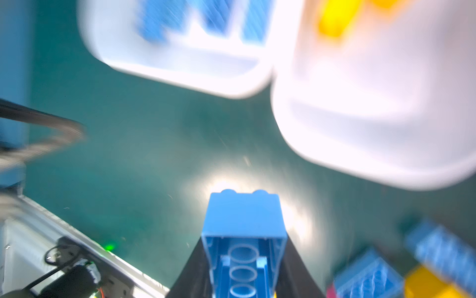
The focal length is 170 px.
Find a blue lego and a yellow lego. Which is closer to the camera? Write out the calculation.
Blue lego: at (243, 233), depth ≈ 6.0 cm
Yellow lego: at (424, 286), depth ≈ 18.6 cm
Comparison: 6.0 < 18.6
Answer: blue lego
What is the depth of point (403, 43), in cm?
18.2
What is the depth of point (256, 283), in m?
0.081
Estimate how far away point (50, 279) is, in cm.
30.7
